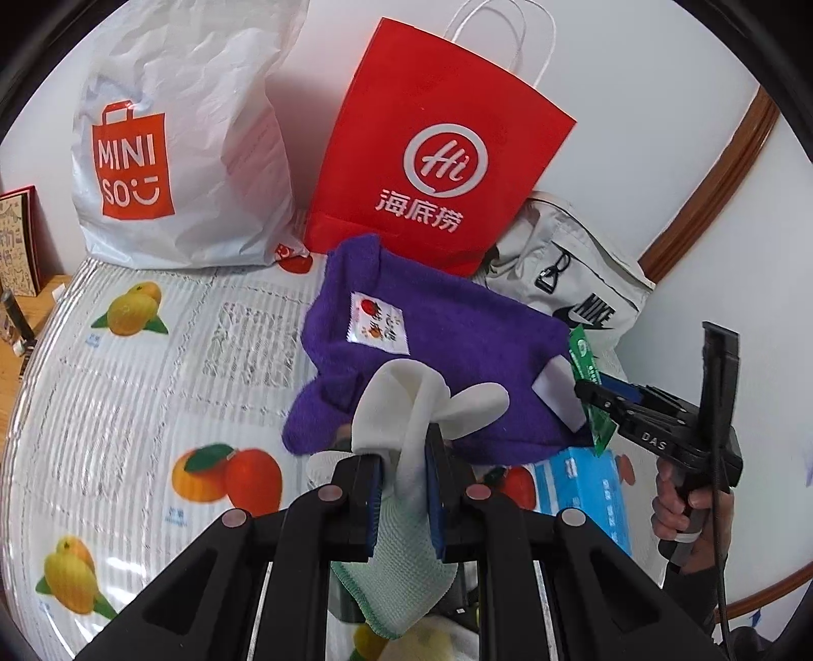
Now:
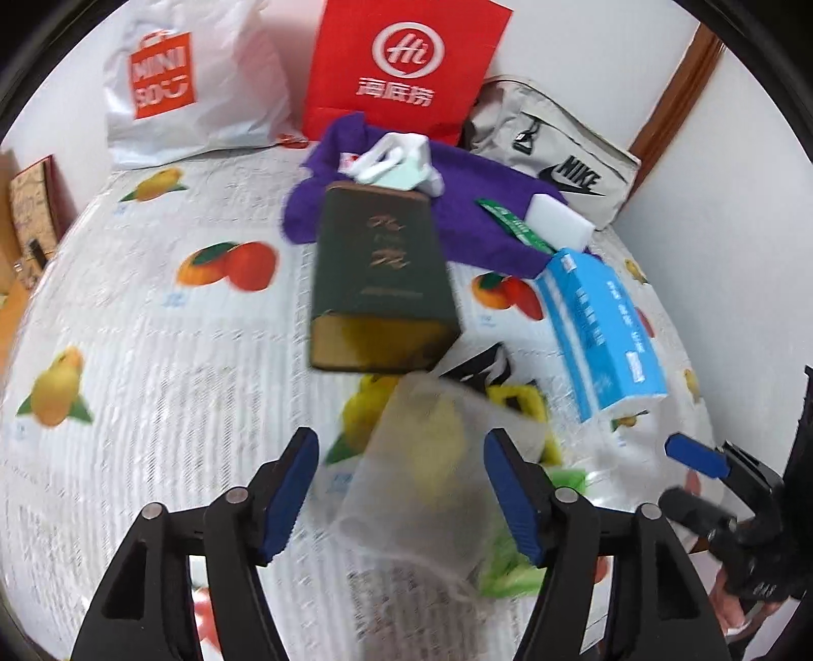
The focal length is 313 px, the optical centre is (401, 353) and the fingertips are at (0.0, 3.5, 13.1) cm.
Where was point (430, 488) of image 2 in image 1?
out of view
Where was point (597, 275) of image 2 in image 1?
[594, 474]
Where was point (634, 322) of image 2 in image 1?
[618, 522]
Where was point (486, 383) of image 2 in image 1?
[475, 607]
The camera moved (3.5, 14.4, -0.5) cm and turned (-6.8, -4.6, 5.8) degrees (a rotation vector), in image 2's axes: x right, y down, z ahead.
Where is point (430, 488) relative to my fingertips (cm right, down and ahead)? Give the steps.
In image 1: out of view, so can't triangulate
Depth by eye ≈ 15.8 cm
Right of the camera ≈ 1.6 cm
Down from the camera ≈ 7.3 cm
Offset = (right, down, depth) − fingertips = (1.6, 7.3, 15.8) − (0.0, 3.5, 13.1) = (1.6, 3.8, 2.7) cm
Between the fingers? no
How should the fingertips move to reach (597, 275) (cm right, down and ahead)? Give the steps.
In image 1: (594, 474)
Lens distortion: too large to triangulate
Depth by eye ≈ 24.6 cm
Right of the camera ≈ 18.4 cm
Down from the camera ≈ -7.3 cm
Offset = (right, down, depth) − fingertips = (18.4, -7.3, 24.6) − (0.0, 3.5, 13.1) = (18.4, -10.8, 11.5) cm
Between the fingers? no
